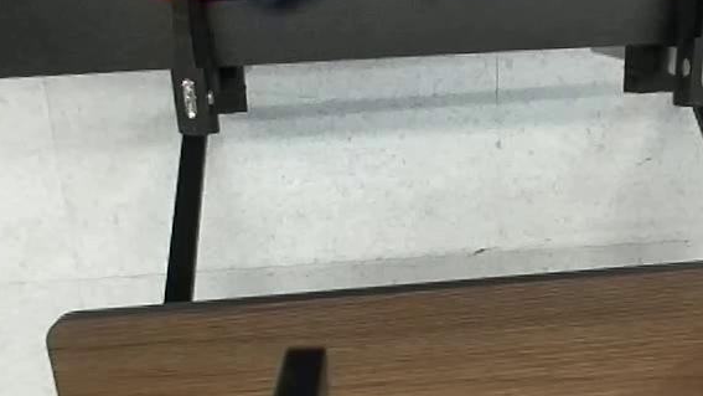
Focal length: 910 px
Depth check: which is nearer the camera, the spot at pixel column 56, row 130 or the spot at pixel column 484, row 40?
the spot at pixel column 484, row 40
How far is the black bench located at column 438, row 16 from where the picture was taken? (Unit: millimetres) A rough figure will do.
520 millimetres
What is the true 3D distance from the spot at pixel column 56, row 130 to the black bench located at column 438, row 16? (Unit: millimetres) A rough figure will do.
926 millimetres
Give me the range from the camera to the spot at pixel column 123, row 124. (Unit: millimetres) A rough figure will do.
1316 millimetres
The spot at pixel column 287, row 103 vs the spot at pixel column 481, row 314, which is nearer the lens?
the spot at pixel column 481, row 314
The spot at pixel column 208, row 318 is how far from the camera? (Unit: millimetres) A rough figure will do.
601 millimetres
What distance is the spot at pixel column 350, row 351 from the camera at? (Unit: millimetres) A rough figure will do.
602 millimetres
